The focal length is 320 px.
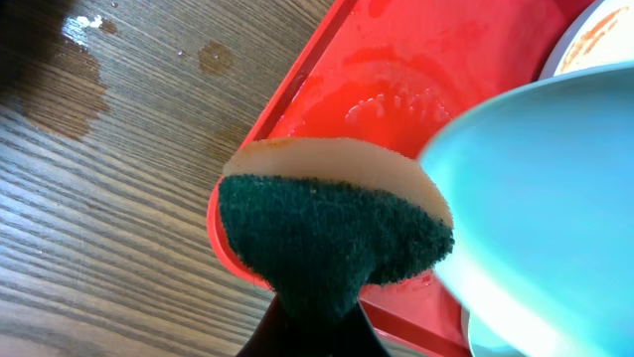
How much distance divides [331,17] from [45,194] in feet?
0.60

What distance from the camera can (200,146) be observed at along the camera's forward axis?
19.0 centimetres

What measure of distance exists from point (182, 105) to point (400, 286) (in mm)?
215

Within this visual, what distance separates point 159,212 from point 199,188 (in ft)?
0.09

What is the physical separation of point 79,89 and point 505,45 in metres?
0.28

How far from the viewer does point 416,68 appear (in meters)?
0.22

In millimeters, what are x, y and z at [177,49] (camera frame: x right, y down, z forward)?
(-75, -70, 173)

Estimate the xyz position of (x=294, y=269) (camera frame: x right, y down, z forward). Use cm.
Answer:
(-0.5, 2.0, 7.0)

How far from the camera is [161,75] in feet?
0.57

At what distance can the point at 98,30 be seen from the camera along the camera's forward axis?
0.525 feet

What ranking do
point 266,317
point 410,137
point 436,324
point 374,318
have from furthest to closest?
point 436,324 > point 374,318 > point 410,137 > point 266,317

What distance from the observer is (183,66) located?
0.18 meters

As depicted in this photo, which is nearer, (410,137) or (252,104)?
(252,104)

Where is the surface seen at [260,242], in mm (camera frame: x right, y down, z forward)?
(-12, 14, 71)

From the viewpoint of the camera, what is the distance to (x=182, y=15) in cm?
17.0

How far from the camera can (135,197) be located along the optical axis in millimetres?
186

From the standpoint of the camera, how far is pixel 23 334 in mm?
187

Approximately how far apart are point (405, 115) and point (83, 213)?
20.9 cm

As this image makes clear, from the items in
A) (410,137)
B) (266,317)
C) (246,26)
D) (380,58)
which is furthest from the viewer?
(410,137)

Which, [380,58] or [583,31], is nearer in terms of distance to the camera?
[380,58]

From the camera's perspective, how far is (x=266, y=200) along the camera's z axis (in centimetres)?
6.9

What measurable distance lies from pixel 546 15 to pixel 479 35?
63mm

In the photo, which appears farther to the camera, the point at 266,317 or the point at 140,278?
the point at 140,278
